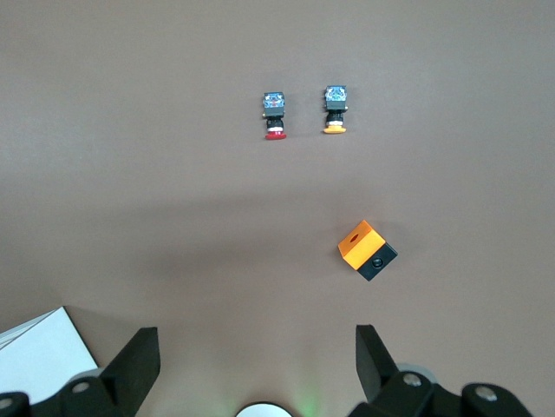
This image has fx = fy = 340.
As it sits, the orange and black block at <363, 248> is 0.074m tall.
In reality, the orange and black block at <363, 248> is 0.088m wide.
